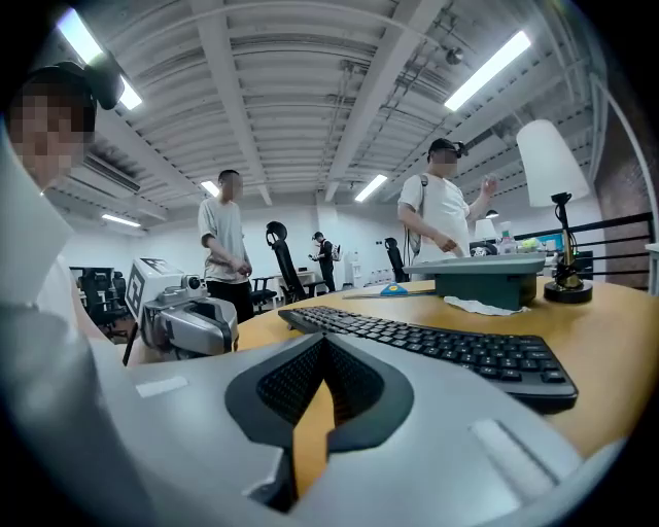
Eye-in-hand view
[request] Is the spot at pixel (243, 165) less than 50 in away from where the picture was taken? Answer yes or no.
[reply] No.
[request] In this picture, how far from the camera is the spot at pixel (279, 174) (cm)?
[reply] 326.2 cm.
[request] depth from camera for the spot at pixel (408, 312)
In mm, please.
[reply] 324 mm.
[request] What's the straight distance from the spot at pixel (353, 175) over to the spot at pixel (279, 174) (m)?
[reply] 1.754 m.
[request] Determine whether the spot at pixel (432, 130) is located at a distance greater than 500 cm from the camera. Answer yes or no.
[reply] No.
